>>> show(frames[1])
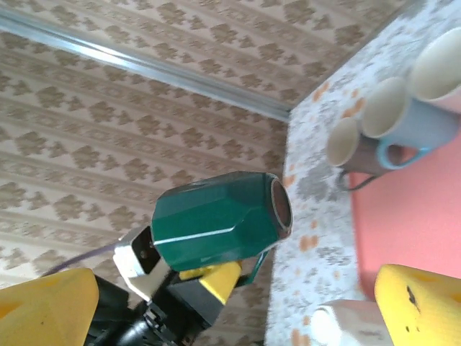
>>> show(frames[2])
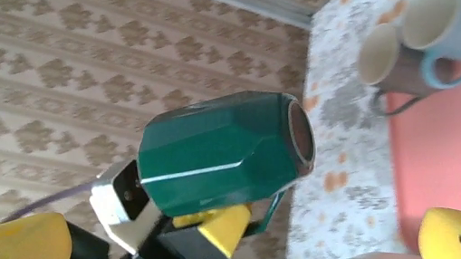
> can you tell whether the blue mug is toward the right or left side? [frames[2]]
right
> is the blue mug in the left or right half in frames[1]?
right
